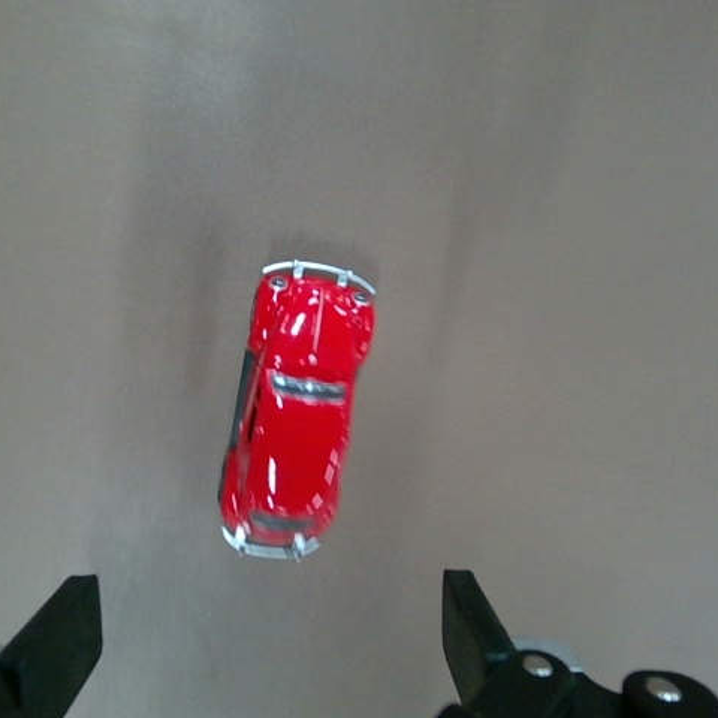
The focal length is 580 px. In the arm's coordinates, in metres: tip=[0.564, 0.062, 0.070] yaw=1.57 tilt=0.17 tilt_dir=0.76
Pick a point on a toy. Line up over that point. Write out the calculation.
Toy: at (296, 434)
Where the gripper would land: (267, 513)
Offset right in the image ≈ 0.011 m
Offset up in the image ≈ 0.031 m
Image right, in the arm's axes = (cos(yaw), sin(yaw)) = (cos(1.57), sin(1.57)) = (0.001, 1.000)
Image up, in the arm's axes = (-sin(yaw), cos(yaw)) = (-1.000, 0.001)
Move = offset right × image right + offset up × image up = 0.011 × (0.001, 1.000) + 0.031 × (-1.000, 0.001) = (-0.031, 0.011) m
New position = tip + move = (0.564, 0.062) + (-0.031, 0.011) = (0.533, 0.073) m
Length of the move = √((-0.031)² + 0.011²) = 0.033 m
Lined up before the move (within 0.02 m)? 0.033 ≥ 0.02, so no
